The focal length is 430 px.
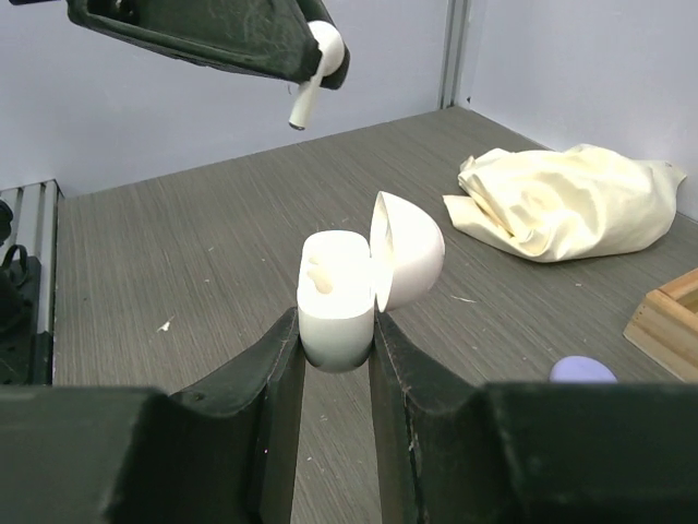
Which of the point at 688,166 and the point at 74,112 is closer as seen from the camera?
the point at 688,166

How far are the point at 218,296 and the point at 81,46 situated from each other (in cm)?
40.7

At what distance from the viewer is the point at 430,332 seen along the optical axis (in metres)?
0.395

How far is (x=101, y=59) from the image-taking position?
580mm

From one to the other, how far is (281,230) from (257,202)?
0.256ft

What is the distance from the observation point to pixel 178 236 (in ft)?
1.719

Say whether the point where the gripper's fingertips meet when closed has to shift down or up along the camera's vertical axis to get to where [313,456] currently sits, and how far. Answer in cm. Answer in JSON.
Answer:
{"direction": "down", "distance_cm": 12.0}

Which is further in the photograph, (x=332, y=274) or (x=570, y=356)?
(x=570, y=356)

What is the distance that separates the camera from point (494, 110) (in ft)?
2.593

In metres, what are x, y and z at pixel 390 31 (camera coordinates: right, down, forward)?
(0.083, -0.410, 0.740)

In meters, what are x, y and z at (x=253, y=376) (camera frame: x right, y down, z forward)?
(-0.018, 0.022, 0.087)

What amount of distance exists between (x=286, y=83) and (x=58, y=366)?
53.0 cm

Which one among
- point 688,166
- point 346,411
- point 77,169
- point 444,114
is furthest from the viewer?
point 444,114

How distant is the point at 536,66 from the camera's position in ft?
2.238

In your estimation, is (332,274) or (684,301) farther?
(684,301)

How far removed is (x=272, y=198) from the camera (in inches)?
23.01

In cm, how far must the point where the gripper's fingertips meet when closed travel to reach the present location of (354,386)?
22.0

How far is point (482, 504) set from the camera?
0.039 meters

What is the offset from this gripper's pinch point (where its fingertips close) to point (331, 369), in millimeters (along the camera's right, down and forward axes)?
(-1, 10, -34)

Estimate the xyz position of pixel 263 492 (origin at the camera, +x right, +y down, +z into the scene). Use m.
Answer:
(-0.013, 0.038, 0.072)

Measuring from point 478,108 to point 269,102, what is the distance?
0.399 meters

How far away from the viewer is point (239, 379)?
0.086 metres

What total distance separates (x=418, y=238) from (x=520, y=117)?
74.0cm

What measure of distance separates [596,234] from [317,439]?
34.5 centimetres

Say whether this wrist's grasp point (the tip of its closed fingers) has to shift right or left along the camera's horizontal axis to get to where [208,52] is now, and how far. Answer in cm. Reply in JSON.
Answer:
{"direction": "left", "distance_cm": 4.0}

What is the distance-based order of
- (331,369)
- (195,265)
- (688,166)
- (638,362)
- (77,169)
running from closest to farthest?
(331,369), (638,362), (195,265), (688,166), (77,169)

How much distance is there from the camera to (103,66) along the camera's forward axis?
58.5 centimetres
